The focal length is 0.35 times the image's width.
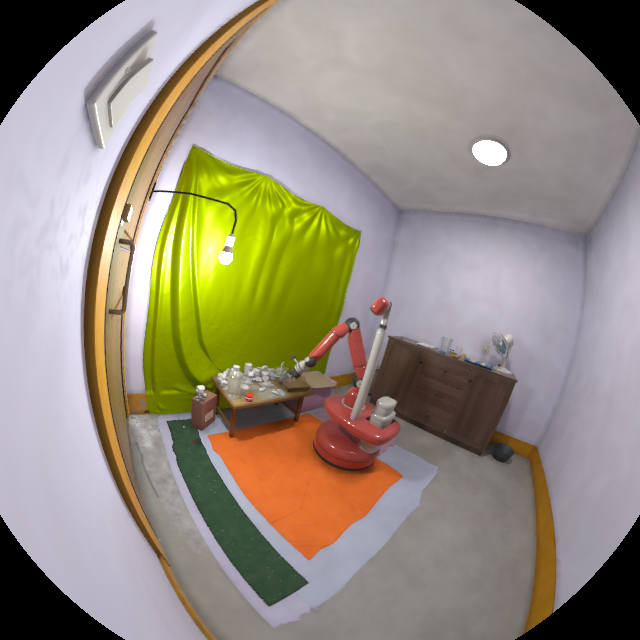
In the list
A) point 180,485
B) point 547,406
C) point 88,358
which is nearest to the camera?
point 88,358

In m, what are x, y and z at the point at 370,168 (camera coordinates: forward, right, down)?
(1.913, 0.517, -1.552)

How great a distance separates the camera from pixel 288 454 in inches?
50.89

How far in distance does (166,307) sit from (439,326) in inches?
101.03

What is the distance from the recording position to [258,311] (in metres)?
1.65

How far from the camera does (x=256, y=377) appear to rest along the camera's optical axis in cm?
160.2

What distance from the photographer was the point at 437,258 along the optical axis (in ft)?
7.74

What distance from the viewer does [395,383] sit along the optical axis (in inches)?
86.65

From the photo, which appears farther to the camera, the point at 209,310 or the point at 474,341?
the point at 474,341

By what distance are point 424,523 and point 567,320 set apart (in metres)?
2.25

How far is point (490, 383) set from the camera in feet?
5.05

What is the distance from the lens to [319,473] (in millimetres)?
1172

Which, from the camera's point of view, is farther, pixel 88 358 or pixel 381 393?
pixel 381 393

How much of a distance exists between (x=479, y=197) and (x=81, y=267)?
2706 millimetres

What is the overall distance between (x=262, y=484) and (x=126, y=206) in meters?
1.31

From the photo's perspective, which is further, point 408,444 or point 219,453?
point 408,444

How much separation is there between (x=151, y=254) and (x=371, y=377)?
1457 mm

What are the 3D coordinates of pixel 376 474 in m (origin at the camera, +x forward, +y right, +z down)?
(1.234, 0.378, 1.034)

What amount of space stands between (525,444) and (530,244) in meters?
2.12

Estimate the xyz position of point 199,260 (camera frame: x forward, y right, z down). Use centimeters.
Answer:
(121.2, -73.6, -36.3)

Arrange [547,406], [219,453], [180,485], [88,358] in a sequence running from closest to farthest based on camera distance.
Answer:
1. [88,358]
2. [180,485]
3. [219,453]
4. [547,406]

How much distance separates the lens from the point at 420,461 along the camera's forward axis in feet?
4.64

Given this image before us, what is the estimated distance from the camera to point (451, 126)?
95.8 centimetres
